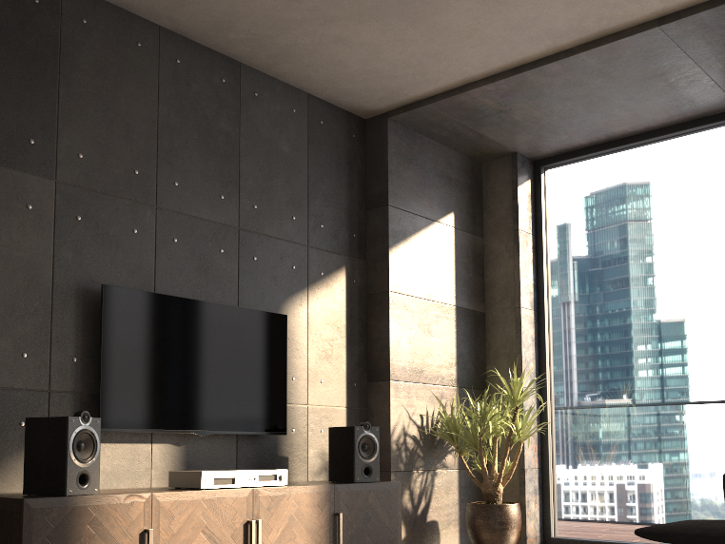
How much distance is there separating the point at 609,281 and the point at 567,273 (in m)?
0.35

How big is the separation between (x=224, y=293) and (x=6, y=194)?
133 centimetres

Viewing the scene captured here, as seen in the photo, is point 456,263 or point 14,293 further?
point 456,263

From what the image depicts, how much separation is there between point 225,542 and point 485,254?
351 cm

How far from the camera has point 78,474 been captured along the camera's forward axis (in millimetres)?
3394

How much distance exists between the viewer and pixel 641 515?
5761 mm

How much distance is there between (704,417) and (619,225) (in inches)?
59.6

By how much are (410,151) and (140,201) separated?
226 cm

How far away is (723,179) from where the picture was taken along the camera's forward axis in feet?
19.1

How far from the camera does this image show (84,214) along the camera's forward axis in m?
4.18

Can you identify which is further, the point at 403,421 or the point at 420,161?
the point at 420,161

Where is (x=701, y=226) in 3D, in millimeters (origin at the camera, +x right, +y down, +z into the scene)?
(2316, -299, 5873)

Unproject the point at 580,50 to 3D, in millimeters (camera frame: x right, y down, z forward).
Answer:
(1251, -1257, 5037)

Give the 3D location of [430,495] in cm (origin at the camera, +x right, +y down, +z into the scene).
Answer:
(47, 154, 571)

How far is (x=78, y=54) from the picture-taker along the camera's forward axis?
431 centimetres

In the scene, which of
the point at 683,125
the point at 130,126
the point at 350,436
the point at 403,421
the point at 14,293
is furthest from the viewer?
the point at 683,125

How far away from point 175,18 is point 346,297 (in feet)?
6.58

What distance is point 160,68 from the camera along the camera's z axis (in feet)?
15.4

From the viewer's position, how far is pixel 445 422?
5856 mm

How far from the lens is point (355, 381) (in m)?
5.57

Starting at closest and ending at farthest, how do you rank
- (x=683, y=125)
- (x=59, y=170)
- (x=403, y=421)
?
(x=59, y=170)
(x=403, y=421)
(x=683, y=125)

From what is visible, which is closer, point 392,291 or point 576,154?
point 392,291

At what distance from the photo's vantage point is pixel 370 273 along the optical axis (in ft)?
19.0
